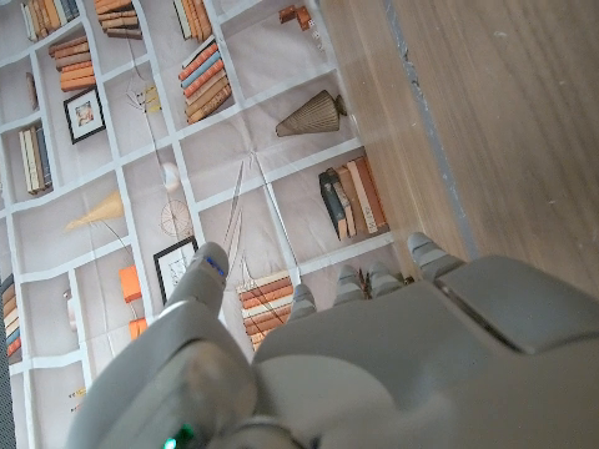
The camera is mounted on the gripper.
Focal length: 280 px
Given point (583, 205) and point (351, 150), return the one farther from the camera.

point (351, 150)

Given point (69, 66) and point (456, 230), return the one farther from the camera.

point (69, 66)

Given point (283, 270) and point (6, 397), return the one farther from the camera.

point (6, 397)

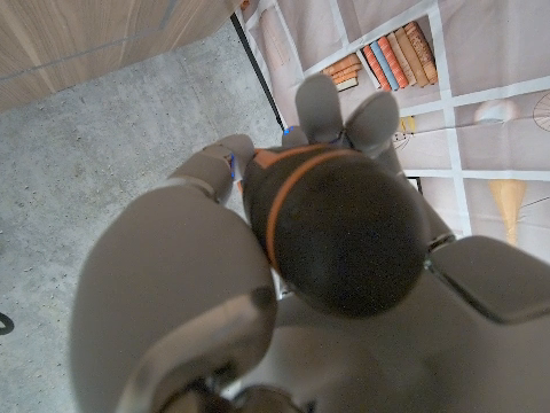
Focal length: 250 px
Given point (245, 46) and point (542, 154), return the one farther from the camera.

point (245, 46)

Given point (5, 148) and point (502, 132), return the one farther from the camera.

point (5, 148)

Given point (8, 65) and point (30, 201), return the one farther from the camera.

point (30, 201)

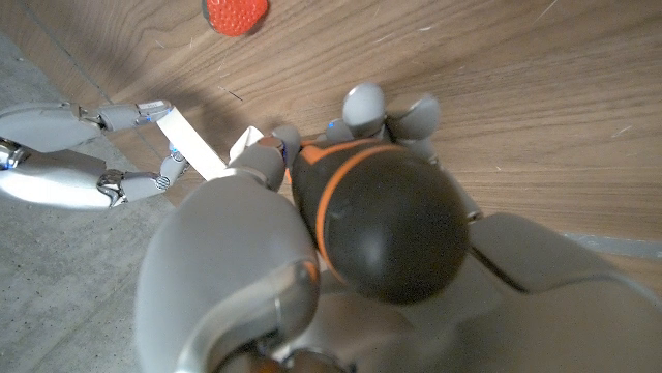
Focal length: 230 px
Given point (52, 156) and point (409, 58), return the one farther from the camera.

point (52, 156)

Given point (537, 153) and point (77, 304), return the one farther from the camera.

point (77, 304)

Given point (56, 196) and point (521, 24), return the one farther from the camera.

point (56, 196)

